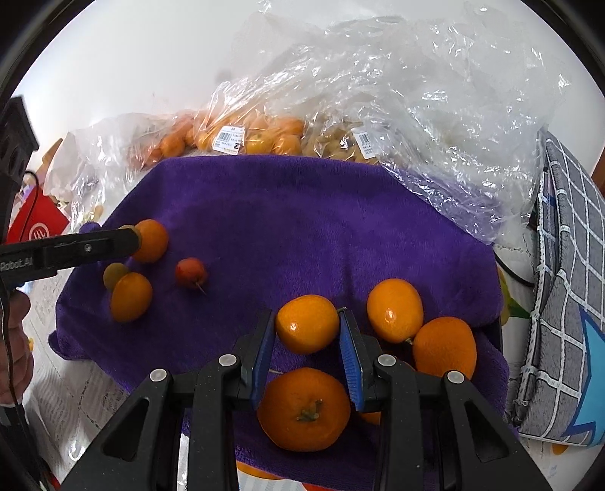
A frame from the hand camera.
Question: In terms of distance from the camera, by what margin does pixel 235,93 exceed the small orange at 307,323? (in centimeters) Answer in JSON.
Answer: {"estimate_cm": 15.0}

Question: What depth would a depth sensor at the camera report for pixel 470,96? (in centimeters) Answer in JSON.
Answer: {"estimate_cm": 12.2}

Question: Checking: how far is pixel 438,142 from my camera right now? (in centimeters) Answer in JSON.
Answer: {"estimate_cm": 16.2}

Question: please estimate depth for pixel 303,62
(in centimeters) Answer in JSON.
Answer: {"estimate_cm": 21.6}

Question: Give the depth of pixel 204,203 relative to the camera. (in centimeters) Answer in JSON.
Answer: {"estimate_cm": 21.4}

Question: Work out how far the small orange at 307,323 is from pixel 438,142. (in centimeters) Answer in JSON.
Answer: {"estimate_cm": 18.3}

